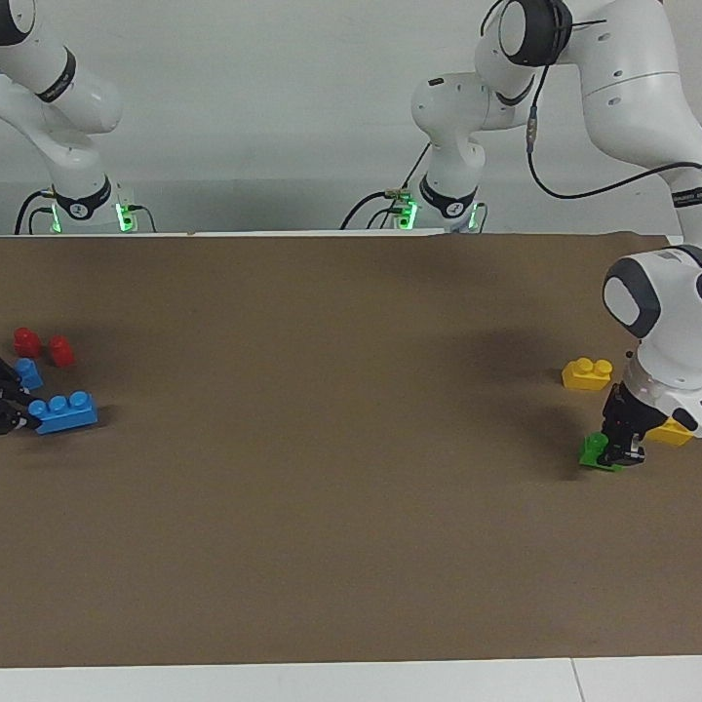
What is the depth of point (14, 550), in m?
0.863
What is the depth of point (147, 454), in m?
0.956
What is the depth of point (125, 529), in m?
0.884
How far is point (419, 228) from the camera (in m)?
1.390
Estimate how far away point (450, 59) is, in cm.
160.7
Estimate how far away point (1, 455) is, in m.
0.946
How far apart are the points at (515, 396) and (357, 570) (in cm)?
41.3
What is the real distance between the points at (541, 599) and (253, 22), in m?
1.415
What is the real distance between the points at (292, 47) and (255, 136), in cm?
28.4
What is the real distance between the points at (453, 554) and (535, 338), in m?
0.450
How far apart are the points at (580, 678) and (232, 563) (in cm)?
48.1
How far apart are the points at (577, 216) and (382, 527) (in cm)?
166.7
